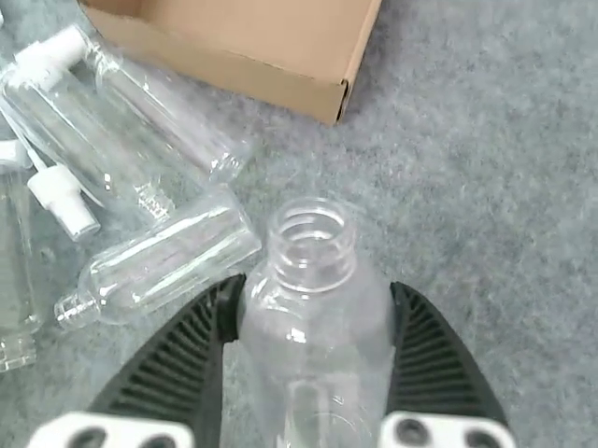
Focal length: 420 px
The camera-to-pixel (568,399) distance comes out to 0.24 m.
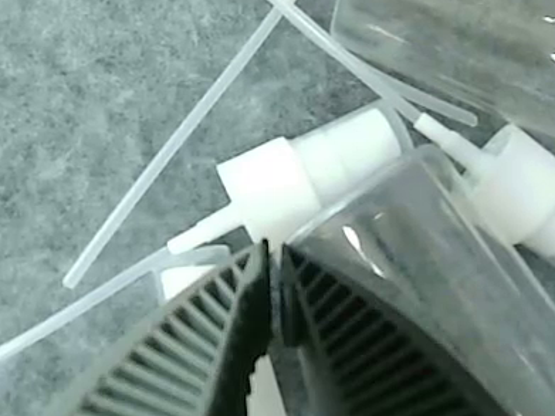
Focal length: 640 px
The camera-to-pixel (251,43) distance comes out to 0.15 m.
